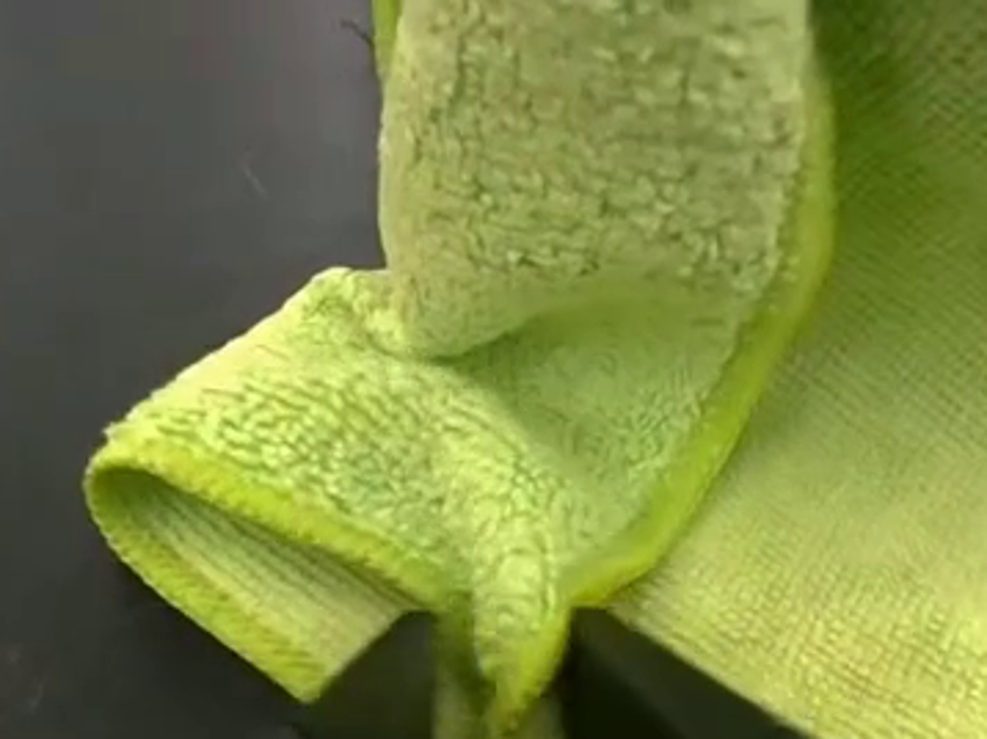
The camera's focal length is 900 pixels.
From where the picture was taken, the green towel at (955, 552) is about 10.8 centimetres away.
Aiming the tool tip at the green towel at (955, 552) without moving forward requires 5.5 centimetres right and 1.1 centimetres up.
